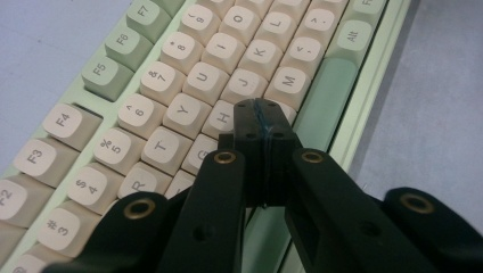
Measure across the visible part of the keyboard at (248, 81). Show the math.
Real size ~ 18.9 cm
Edges: (12, 160), (396, 33)
Apparent size = sqrt((396 - 12)**2 + (160 - 33)**2) = 404 px
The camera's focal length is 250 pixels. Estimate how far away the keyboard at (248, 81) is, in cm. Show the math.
Depth = focal length * real size / apparent size = 250 * 18.9 / 404 = 11.7 cm
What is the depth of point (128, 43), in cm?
12.1
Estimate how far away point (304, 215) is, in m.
0.077
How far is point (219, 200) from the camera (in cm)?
6.1
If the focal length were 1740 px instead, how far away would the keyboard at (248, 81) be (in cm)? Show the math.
Depth = focal length * real size / apparent size = 1740 * 18.9 / 404 = 81.4 cm
